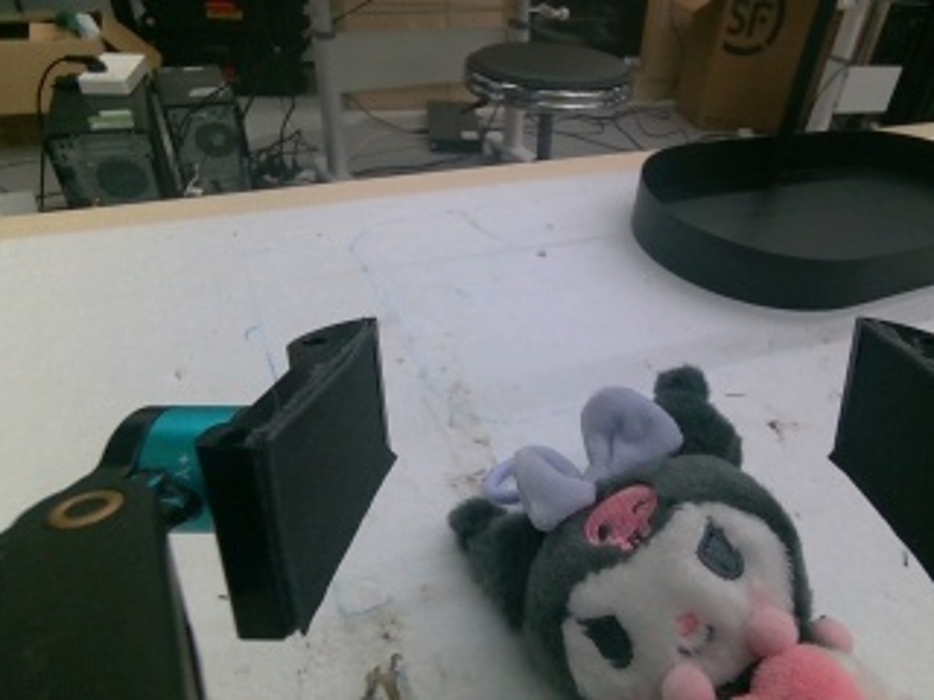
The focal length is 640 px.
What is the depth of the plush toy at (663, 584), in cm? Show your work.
True span ≈ 6.8 cm
Edges: (535, 662), (784, 511)
Span in pixels = √((784 - 535)² + (662 - 511)²) = 291 px
Depth = focal length · true span / span in pixels = 640 · 6.8 / 291 = 15.0 cm
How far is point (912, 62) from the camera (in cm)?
127.7
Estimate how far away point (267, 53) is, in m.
2.248
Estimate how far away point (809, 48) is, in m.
0.407
